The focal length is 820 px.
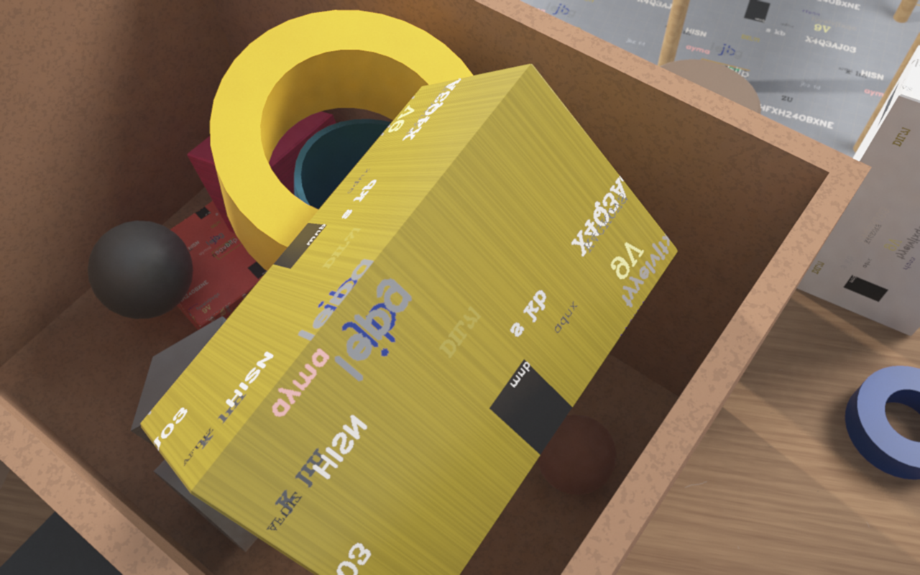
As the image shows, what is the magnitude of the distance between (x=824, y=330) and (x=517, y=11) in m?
0.297

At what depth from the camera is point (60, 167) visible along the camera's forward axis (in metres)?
0.469

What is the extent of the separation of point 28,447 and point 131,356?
0.885ft

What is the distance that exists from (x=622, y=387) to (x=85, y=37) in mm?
357

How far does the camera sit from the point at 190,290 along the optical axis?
501 mm

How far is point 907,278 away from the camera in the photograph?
0.471m

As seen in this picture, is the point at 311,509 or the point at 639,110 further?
the point at 639,110

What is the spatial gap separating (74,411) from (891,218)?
0.479 metres

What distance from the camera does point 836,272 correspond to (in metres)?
0.497

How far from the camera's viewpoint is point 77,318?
0.527 m

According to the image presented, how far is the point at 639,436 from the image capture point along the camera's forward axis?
47.5 cm

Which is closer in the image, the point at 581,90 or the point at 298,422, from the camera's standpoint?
the point at 298,422

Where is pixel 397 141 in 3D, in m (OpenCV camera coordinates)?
(-0.022, -0.051, 0.288)

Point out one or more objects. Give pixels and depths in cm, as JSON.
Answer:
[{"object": "ball", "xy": [140, 269], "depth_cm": 44.9}]

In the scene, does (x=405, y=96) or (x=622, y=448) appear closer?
(x=405, y=96)

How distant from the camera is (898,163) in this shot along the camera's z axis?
0.414 meters

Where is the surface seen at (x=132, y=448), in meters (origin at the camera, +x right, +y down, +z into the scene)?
(-0.191, 0.094, 0.480)

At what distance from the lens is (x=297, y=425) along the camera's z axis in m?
0.226
